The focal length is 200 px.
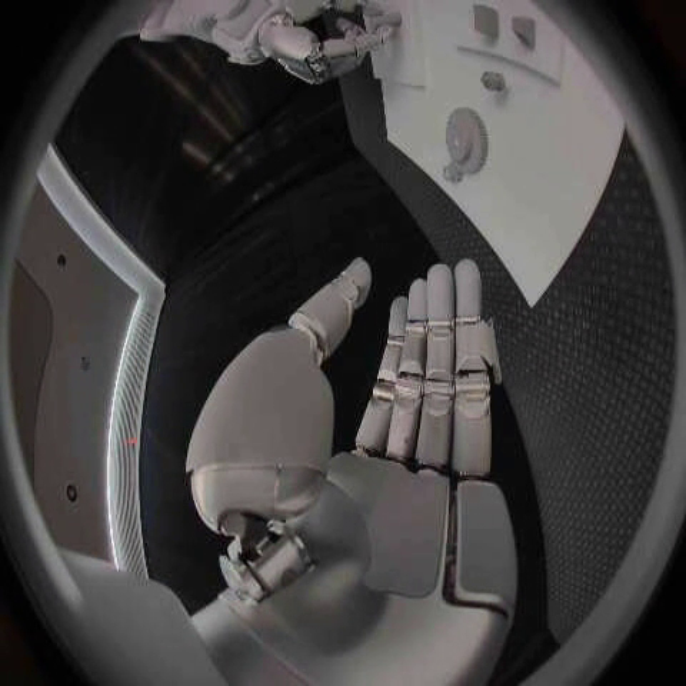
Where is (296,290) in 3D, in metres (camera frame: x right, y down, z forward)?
(-0.247, -0.212, 0.951)

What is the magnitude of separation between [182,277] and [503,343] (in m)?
1.96

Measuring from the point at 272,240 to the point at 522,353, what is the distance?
1285mm

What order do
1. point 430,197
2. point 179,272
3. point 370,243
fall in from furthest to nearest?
point 179,272 > point 370,243 > point 430,197

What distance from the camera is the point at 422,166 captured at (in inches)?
10.26

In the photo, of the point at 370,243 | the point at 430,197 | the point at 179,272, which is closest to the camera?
the point at 430,197

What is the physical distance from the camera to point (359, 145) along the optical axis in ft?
1.70

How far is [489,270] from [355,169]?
4.659ft

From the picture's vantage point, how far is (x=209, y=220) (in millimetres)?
1212

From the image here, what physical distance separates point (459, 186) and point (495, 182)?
66 mm

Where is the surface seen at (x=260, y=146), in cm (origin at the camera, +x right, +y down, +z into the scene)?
(-57.1, -105.9, 98.9)

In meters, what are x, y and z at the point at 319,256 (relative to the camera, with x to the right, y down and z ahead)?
(-0.142, -0.371, 1.001)

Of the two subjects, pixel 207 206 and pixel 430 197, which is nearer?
pixel 430 197

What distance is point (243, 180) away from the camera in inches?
43.90

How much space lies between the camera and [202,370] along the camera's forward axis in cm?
90.7

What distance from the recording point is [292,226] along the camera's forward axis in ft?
3.73

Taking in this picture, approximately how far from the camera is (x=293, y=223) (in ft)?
3.75

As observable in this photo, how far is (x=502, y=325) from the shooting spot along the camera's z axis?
0.21m

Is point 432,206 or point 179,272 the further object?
point 179,272

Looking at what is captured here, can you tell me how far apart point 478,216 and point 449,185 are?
6.2 cm

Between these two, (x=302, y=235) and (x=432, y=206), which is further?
(x=302, y=235)

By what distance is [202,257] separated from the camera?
1.28 metres

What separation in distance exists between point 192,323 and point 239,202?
2.610 feet
